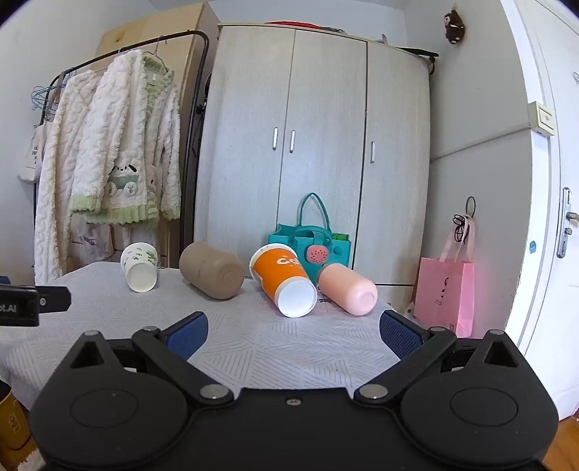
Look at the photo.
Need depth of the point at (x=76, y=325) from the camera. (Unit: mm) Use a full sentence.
In camera coordinates, the point at (x=76, y=325) has a depth of 244 millimetres.
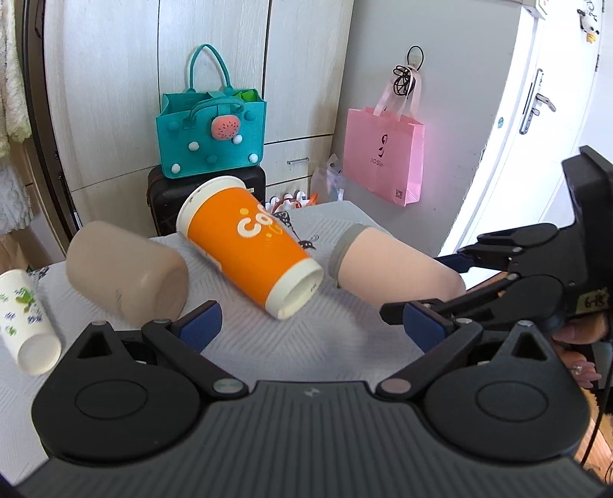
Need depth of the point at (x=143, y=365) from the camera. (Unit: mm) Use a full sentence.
In camera coordinates, the point at (x=143, y=365) has a depth of 61 millimetres.
